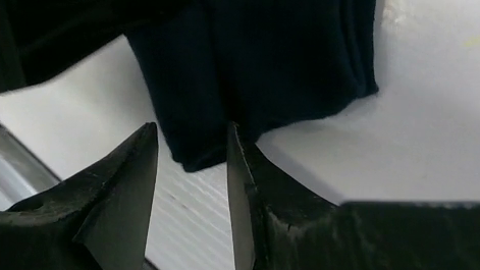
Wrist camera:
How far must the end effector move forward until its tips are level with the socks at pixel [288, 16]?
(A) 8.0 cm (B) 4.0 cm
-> B
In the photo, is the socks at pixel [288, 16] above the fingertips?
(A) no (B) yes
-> B
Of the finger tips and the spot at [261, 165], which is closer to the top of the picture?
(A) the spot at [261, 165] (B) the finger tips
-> B
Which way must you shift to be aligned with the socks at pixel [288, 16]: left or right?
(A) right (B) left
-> A
